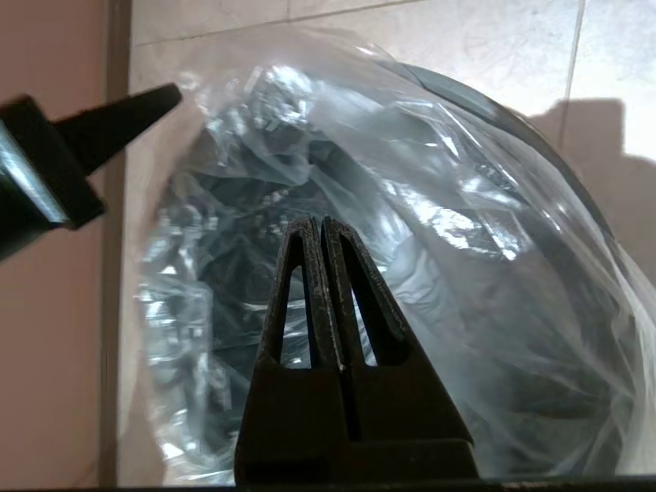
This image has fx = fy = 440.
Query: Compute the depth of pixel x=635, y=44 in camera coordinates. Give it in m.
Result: 0.372 m
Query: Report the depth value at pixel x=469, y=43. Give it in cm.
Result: 43.4 cm
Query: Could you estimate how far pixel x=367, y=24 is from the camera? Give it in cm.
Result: 48.4 cm
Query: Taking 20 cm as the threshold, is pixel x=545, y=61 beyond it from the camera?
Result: yes
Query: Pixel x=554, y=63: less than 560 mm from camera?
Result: yes
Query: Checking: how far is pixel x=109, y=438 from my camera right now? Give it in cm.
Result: 74.8 cm
